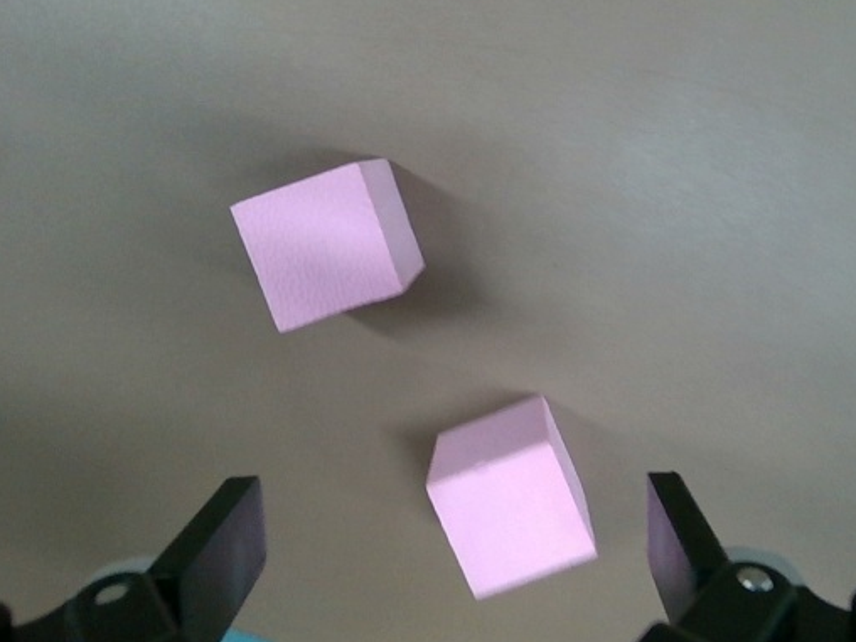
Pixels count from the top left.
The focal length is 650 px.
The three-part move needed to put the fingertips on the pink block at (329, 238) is 5.9 centimetres left, 5.0 centimetres up and 11.5 centimetres forward.
